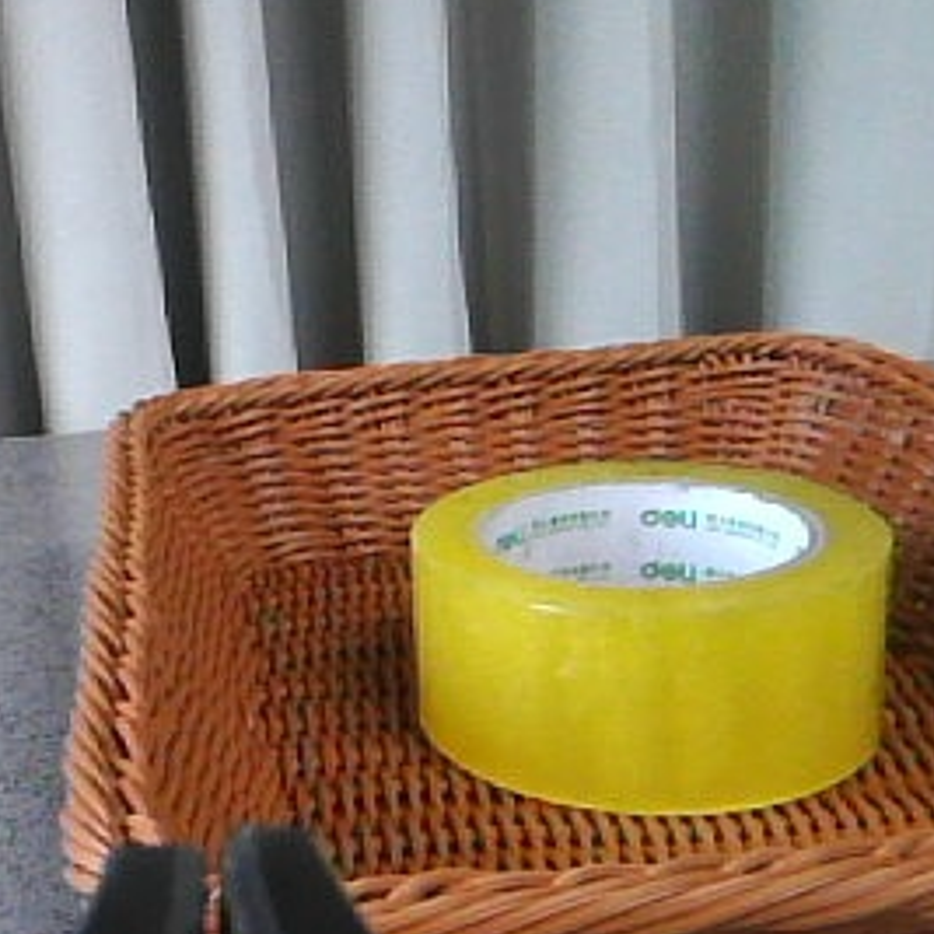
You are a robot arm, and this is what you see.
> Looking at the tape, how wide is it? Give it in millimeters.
Approx. 106 millimetres
